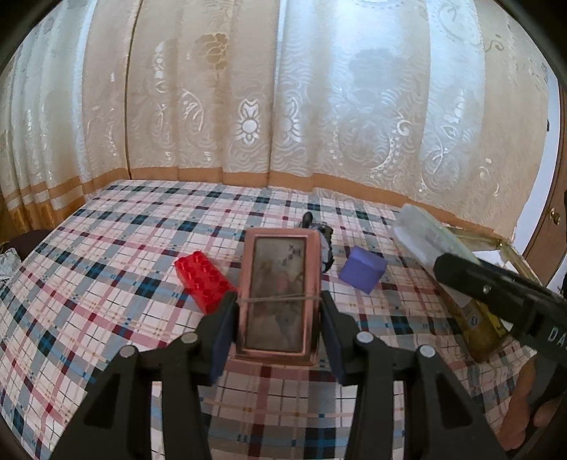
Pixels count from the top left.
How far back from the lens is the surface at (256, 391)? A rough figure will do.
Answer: 0.12m
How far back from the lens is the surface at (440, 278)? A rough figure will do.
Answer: 0.10m
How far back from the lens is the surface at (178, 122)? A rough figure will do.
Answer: 0.33m
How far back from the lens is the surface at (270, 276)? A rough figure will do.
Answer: 0.11m
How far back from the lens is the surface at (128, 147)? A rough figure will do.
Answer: 0.35m
